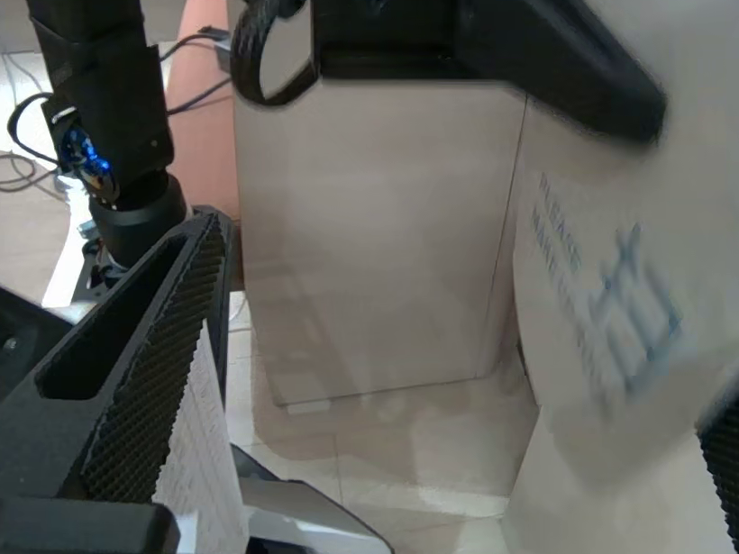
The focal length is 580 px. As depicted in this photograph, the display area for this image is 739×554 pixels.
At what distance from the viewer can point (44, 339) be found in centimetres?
23.5

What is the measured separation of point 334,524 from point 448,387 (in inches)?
18.02

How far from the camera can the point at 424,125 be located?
71.5 centimetres

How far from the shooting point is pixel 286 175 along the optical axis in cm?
74.3

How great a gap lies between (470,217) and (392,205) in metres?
0.12

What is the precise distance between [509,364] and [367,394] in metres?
0.28

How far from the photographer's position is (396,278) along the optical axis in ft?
2.98

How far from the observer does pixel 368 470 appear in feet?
3.35

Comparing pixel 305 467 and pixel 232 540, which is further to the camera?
pixel 305 467

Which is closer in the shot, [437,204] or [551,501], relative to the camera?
[551,501]

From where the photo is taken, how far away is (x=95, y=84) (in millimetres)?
424

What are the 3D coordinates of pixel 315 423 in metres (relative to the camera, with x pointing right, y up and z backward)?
(-0.102, -0.277, -1.093)

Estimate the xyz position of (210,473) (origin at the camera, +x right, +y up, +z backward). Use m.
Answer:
(-0.107, -0.132, -0.391)

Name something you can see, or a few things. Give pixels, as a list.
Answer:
- sign (705,214)

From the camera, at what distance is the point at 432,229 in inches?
33.21

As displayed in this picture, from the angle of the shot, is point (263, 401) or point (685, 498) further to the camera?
point (263, 401)

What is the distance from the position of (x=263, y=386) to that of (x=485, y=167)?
25.40 inches

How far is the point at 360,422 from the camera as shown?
3.559 feet
